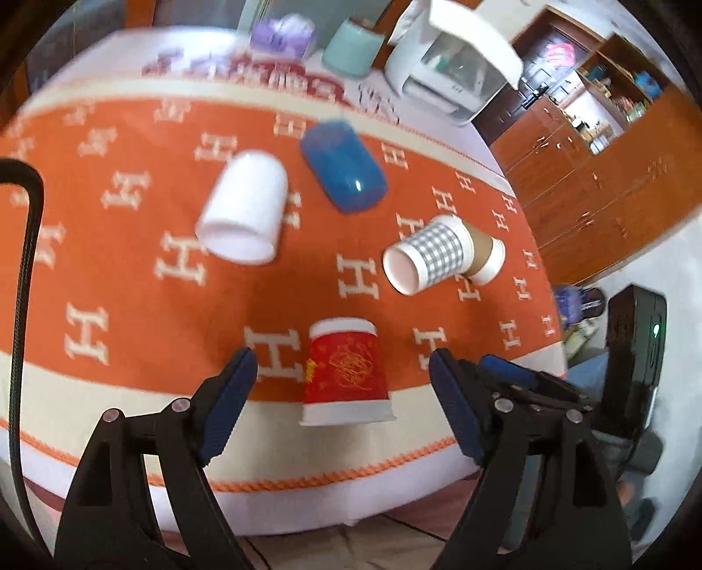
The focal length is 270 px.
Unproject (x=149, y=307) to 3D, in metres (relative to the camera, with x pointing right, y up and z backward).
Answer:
(-0.166, -0.026, -0.185)

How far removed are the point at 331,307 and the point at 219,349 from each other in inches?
4.45

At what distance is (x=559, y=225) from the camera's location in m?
1.509

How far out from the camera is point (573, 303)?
1.282 m

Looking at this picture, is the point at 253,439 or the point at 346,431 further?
the point at 346,431

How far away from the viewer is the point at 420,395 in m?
0.262

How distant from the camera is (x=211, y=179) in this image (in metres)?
0.257

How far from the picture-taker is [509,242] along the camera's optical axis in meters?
0.481

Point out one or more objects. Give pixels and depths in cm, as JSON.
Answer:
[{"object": "red paper cup", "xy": [346, 372], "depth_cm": 18.0}]

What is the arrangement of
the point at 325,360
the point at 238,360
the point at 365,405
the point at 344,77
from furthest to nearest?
the point at 344,77, the point at 325,360, the point at 365,405, the point at 238,360

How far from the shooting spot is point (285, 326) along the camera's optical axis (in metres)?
0.234

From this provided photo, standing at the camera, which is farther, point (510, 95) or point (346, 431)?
point (510, 95)

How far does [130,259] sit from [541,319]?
0.656 metres

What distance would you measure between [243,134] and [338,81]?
0.313 metres

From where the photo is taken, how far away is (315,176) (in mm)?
320

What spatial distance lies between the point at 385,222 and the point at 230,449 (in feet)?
0.994

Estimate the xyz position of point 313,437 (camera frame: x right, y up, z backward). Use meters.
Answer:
(-0.027, -0.139, -0.202)

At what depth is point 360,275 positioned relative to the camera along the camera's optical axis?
290mm
